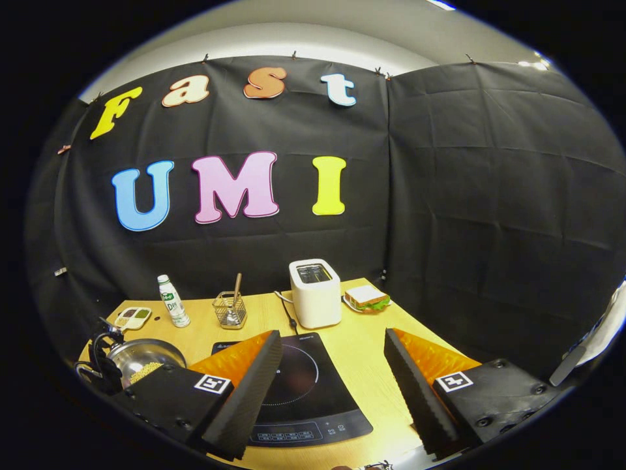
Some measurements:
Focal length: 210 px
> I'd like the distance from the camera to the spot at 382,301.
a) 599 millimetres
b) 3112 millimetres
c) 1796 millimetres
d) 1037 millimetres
a
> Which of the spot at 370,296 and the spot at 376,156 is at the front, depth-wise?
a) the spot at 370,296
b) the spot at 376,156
a
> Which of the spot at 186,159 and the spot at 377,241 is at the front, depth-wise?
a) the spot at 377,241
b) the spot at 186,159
b
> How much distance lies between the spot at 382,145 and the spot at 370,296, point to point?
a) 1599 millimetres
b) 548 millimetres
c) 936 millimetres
c
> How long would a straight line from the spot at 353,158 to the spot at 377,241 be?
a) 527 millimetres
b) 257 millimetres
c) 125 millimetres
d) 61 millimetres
a
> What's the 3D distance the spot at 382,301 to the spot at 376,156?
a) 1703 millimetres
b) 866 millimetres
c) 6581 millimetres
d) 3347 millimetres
b
